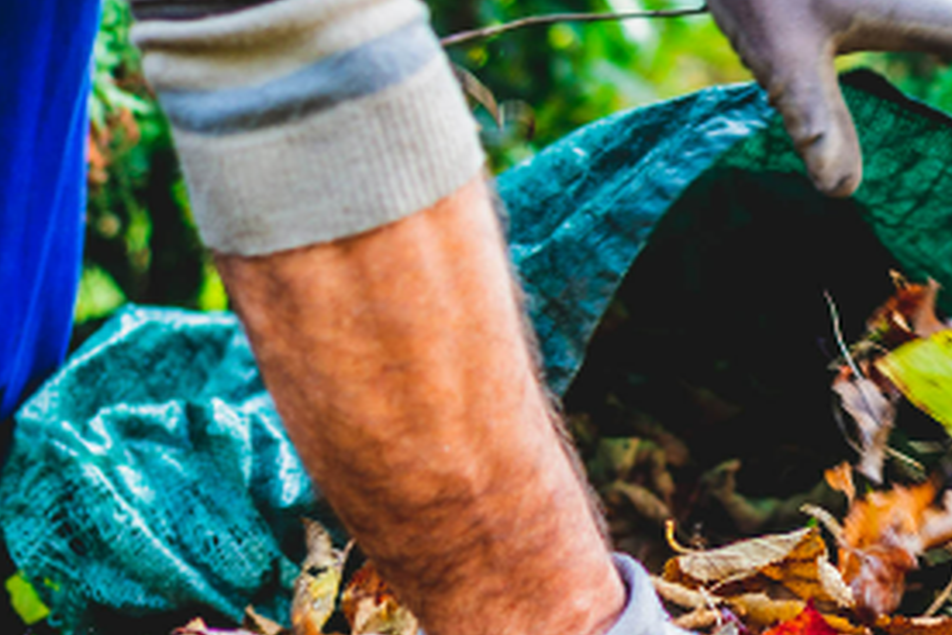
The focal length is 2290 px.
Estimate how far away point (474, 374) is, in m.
0.850
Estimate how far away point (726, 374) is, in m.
1.267
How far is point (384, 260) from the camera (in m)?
0.829
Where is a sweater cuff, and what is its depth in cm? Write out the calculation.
Pixel: (329, 167)
Edges: (191, 201), (474, 129)
Size in pixels = sqrt((474 - 191)^2 + (201 - 129)^2) = 292 px
Actual size ≈ 10.5 cm
Distance = focal length * actual size / size in pixels = 2290 * 10.5 / 292 = 82.3 cm
